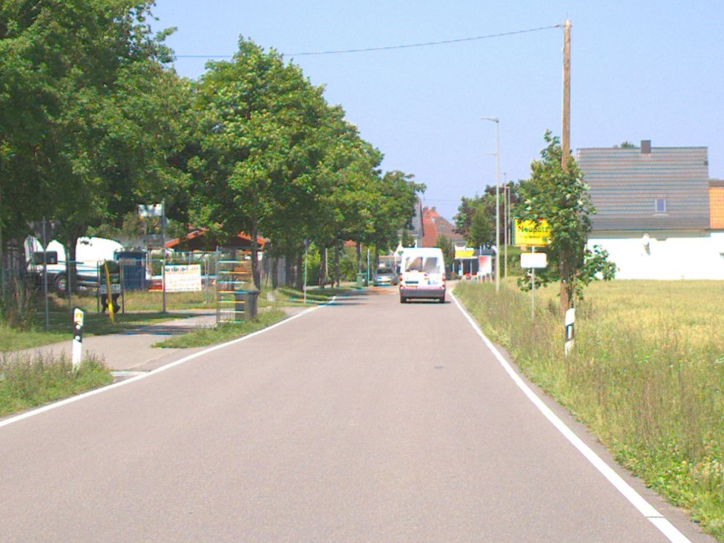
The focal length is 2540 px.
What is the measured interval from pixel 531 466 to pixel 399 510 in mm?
4030

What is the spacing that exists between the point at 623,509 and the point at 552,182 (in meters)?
44.4

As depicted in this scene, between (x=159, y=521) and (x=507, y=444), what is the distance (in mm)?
7523

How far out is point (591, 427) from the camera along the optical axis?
25.6 metres

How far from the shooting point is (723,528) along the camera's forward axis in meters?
15.7

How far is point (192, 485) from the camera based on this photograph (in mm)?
18319

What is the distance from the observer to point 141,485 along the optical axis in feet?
59.9

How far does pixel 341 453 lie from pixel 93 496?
4516 millimetres

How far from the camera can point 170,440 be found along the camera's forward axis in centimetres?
2332

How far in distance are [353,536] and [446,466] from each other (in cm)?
562

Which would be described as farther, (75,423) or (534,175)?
(534,175)

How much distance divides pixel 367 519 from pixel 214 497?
1.85 meters

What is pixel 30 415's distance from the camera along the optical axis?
26.9 meters

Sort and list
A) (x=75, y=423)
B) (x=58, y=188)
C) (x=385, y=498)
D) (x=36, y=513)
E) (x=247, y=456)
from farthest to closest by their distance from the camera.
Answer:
(x=58, y=188)
(x=75, y=423)
(x=247, y=456)
(x=385, y=498)
(x=36, y=513)

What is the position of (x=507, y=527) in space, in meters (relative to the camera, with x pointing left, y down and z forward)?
(-0.89, 1.56, 15.55)

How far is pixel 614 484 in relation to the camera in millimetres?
18881

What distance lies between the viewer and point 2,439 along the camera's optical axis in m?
23.5

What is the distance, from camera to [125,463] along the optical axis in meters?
20.5

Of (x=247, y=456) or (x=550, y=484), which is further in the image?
(x=247, y=456)

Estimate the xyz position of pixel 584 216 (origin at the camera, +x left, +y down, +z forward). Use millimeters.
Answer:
(-5311, -1297, 60650)

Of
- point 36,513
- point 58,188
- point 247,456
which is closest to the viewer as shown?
point 36,513

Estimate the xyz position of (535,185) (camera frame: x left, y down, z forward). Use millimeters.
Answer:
(-4169, -2053, 60831)

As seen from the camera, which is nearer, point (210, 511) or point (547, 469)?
point (210, 511)
